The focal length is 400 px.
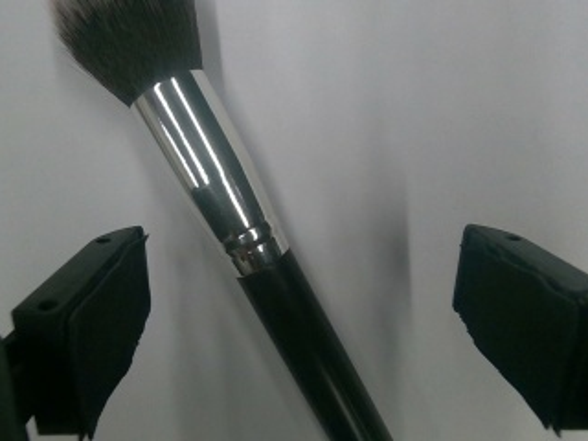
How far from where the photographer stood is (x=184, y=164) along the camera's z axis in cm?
9.8

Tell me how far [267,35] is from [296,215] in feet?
0.164

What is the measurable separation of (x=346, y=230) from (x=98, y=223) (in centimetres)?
7.2

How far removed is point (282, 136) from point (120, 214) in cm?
5.1

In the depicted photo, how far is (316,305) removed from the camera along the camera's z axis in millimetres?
108

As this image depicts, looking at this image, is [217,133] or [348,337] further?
[348,337]

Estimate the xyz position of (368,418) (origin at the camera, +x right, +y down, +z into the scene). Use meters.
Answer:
(0.020, 0.055, 0.112)

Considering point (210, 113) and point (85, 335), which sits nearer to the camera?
point (85, 335)

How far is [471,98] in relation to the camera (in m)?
0.114

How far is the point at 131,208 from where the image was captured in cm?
11.1

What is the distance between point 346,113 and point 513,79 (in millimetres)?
47

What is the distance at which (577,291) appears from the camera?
0.218 feet

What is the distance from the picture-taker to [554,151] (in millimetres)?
118

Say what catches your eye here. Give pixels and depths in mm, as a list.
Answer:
- silver ferrule (204,175): 98 mm

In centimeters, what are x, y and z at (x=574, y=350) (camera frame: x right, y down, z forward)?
(4.4, 2.1, 6.6)

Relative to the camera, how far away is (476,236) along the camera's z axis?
0.290ft

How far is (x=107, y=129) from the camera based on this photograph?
0.108 metres
